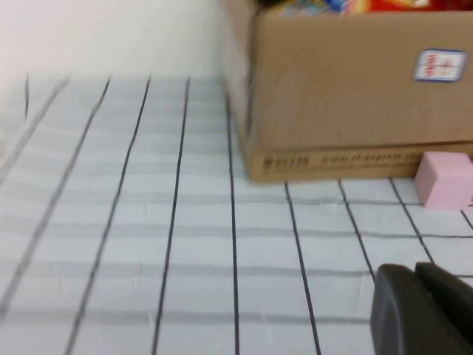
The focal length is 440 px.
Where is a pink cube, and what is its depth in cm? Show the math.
Location: (444, 177)
Endpoints: (443, 152), (443, 208)
Apparent size = 208 - 152 = 56 px
True size ≈ 4.9 cm
Depth = focal length × true size / apparent size = 440 × 4.9 / 56 = 38.5 cm
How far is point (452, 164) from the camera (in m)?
0.379
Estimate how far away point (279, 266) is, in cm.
33.1
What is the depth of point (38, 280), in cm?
31.3
